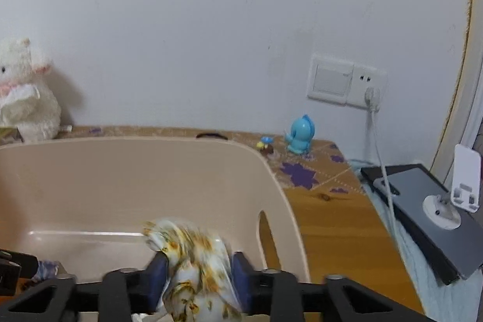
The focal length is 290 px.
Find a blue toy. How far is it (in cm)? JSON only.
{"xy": [301, 134], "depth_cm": 48.4}
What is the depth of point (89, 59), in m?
0.504
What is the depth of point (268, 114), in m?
0.554
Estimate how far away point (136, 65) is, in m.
0.511
